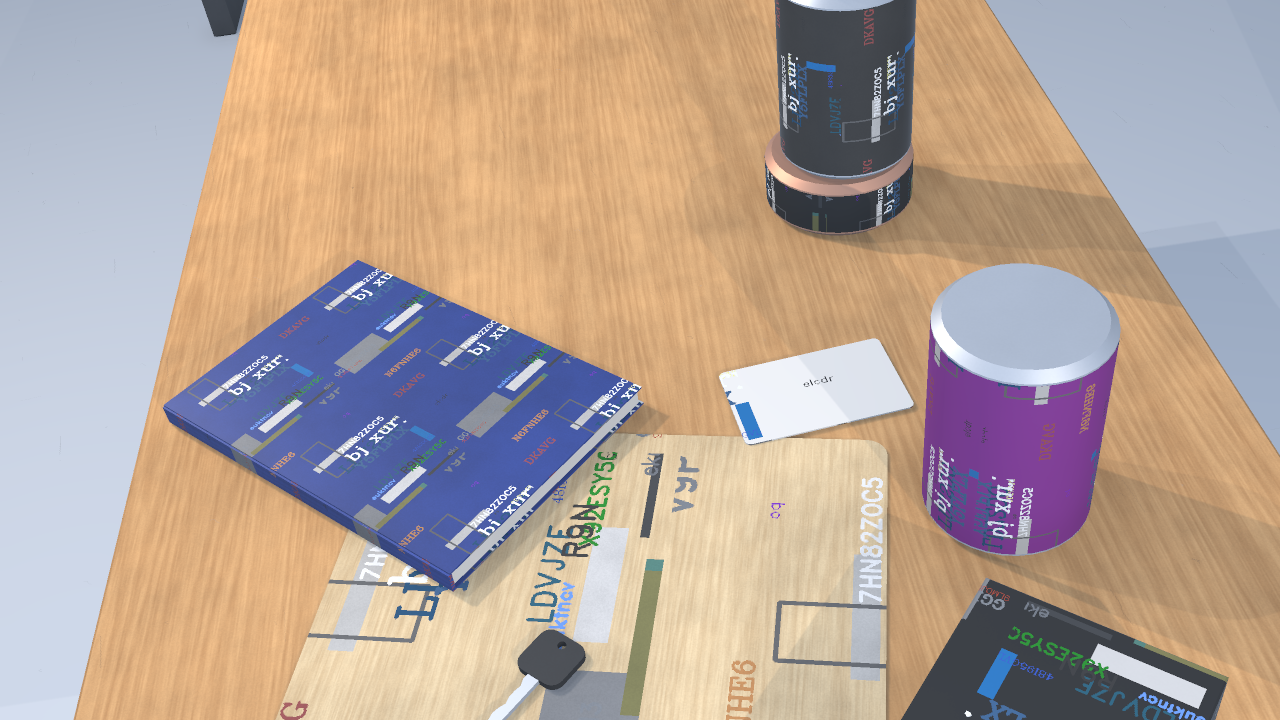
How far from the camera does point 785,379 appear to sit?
2.257 feet

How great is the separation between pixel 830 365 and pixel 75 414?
1.462 m

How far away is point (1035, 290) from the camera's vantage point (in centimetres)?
55.4

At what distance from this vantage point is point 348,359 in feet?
2.357

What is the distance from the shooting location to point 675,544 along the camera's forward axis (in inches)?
24.24

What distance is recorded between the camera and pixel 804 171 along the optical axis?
30.11 inches

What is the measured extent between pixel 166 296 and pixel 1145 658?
70.66 inches

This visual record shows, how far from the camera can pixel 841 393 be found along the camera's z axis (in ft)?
2.218

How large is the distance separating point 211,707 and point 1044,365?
1.222 feet

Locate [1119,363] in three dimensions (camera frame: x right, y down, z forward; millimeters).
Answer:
(239, 2, 674)

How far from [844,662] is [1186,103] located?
72.50 inches

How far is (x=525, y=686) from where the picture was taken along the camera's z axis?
22.18 inches

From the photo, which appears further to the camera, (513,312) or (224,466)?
(513,312)

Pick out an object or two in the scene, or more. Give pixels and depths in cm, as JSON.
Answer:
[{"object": "can", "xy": [1016, 406], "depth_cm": 52.9}, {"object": "key", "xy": [543, 668], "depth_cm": 56.9}]

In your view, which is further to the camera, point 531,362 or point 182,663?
point 531,362

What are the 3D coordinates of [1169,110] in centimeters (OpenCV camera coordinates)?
(83.3, -39.3, 213.2)

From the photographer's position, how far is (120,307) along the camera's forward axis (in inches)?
80.07

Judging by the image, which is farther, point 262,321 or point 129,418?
point 129,418
